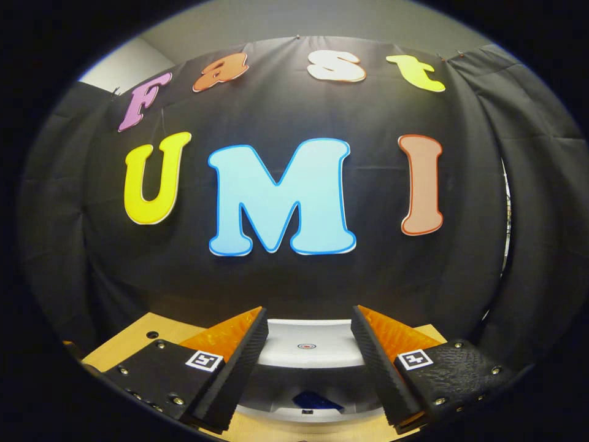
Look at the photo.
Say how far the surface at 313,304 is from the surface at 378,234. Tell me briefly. Roughly 26.1 cm.
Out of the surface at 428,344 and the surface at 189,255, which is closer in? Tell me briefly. The surface at 428,344 is closer.
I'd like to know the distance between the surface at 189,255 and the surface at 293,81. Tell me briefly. I'd say 62.8 cm.
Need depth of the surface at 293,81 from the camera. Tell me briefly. Approximately 42.7 cm.
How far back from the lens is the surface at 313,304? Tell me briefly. 46.5 cm from the camera.
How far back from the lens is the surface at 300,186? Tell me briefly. Somewhere near 41.3 cm.
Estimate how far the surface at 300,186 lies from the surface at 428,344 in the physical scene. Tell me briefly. About 38.7 cm.
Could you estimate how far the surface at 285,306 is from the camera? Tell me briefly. About 47.0 cm from the camera.
